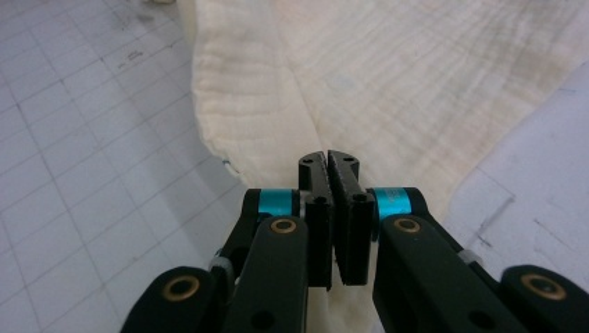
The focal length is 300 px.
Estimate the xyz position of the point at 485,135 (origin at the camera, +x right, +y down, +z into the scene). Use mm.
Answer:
(83, -13, 130)

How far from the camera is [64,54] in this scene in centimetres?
17.3

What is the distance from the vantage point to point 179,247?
0.117 m

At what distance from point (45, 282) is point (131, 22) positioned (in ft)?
0.486

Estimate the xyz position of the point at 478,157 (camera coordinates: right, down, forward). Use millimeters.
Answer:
(77, -4, 125)

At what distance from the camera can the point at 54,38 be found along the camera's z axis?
18.1 cm

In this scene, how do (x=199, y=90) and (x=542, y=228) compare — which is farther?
(x=199, y=90)

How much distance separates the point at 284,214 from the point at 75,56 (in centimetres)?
17.2

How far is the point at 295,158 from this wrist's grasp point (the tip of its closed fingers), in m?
0.013

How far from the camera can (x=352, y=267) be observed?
0.259ft

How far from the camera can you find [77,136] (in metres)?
0.145

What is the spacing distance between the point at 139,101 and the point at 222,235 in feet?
0.281

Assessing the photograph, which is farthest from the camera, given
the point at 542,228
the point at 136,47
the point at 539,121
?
the point at 136,47

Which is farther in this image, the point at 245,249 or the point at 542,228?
the point at 542,228

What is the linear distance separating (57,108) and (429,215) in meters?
0.180

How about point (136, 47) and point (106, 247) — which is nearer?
point (106, 247)

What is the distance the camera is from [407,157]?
12.8cm

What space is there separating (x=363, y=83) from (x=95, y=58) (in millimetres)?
150

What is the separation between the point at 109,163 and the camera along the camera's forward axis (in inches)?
5.39

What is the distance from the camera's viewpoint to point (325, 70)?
154 millimetres

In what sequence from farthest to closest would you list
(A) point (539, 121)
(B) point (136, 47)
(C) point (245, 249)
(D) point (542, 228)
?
(B) point (136, 47) > (A) point (539, 121) > (D) point (542, 228) > (C) point (245, 249)

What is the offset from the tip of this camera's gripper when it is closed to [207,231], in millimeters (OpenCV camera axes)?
(-43, 19, 7)

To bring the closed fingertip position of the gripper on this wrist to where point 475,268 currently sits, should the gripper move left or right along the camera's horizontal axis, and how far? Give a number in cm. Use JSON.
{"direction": "right", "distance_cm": 2.8}

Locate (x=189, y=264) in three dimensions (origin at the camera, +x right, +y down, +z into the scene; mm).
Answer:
(-39, 37, 113)

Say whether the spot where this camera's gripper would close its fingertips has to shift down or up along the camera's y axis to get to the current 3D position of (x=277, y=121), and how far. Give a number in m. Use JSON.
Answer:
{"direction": "up", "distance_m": 0.024}

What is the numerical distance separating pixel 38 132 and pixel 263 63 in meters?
0.119

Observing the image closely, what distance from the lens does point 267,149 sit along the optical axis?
108 millimetres
